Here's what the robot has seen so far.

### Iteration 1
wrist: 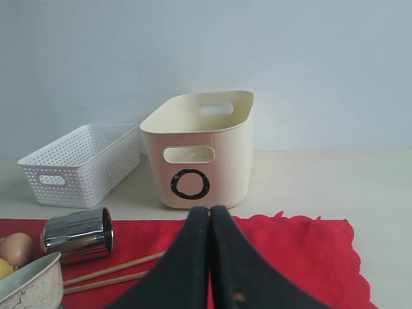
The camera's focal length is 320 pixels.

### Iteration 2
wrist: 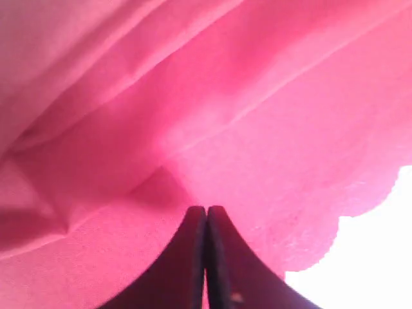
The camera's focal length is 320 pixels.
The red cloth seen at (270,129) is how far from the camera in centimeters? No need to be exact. About 14 cm from the camera.
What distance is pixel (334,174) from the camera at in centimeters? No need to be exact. 15 cm.
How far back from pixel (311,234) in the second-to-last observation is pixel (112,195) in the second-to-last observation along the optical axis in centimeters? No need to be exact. 18 cm.
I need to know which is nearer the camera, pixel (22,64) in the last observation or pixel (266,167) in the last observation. pixel (22,64) in the last observation
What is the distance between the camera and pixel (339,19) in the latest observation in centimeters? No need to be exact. The camera is 13 cm from pixel (339,19) in the latest observation.
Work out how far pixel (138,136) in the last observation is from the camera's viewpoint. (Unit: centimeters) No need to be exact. It's roughly 13 cm from the lens.
